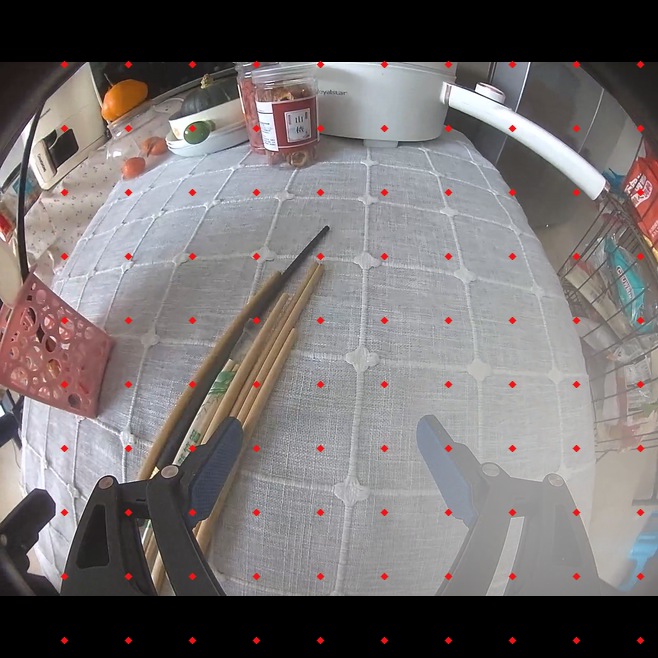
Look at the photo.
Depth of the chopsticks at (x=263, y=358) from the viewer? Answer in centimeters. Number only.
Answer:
13
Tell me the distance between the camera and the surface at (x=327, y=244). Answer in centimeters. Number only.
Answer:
17
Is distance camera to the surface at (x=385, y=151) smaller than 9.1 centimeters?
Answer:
No
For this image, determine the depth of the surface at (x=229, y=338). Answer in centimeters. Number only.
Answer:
14
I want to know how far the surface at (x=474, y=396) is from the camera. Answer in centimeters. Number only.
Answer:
13
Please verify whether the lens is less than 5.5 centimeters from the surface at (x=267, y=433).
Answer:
No
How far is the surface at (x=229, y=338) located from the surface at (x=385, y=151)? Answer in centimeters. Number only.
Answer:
26
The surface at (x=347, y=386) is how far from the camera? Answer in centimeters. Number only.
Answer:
13
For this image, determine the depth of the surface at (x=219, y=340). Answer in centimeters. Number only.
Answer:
14
